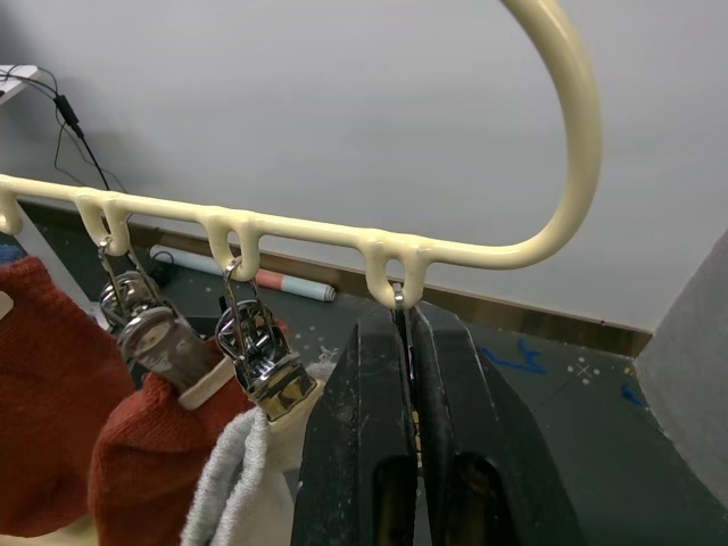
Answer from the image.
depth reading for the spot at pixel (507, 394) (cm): 6.9
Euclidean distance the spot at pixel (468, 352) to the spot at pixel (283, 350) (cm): 6.0
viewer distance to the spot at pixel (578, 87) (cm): 6.8
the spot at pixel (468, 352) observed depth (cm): 7.7
